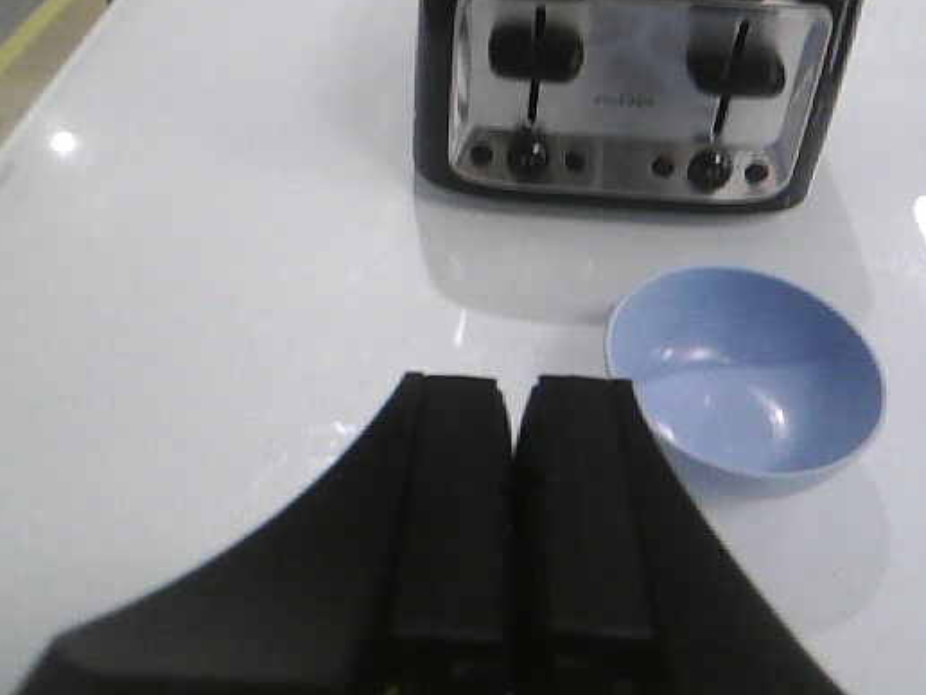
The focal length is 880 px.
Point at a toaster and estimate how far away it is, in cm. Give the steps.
Location: (637, 18)
Opposite edges: (420, 15), (851, 36)
Size in pixels = sqrt((851 - 420)**2 + (36 - 15)**2) = 432 px
Actual size ~ 24.5 cm
Distance = focal length * actual size / size in pixels = 880 * 24.5 / 432 = 49.9 cm
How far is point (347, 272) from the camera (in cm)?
54.0
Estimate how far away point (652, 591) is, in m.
0.076
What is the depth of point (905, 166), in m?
0.655
